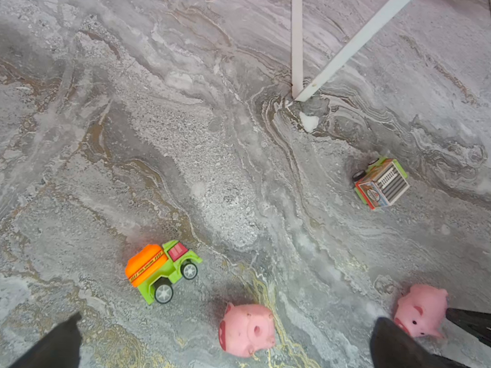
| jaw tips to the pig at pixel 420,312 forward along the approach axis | 12.0 centimeters. |
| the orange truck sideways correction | Left by 4.7 centimeters. |
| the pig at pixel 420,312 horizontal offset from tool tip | Right by 17.4 centimeters. |
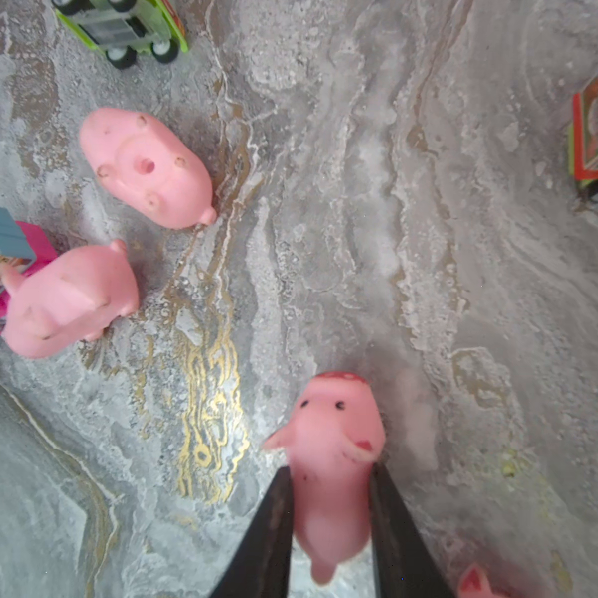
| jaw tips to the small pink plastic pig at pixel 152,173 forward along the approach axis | 6.2 centimeters. |
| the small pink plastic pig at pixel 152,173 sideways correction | Left by 6.4 centimeters. |
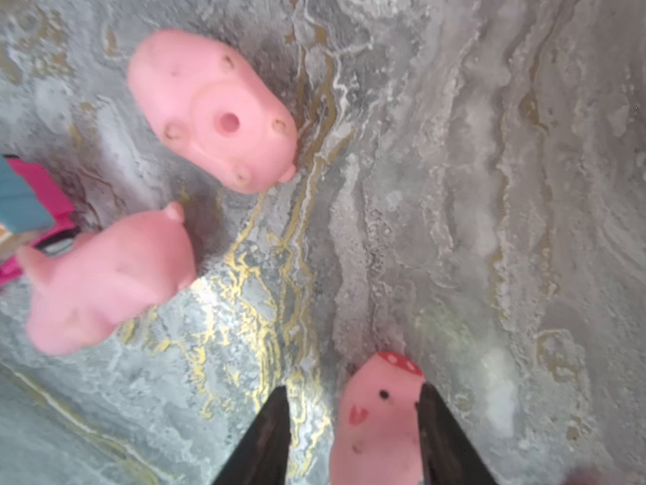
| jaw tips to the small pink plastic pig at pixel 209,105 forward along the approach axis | 2.8 centimeters. |
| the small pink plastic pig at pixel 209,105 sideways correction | Left by 3.8 centimeters. |
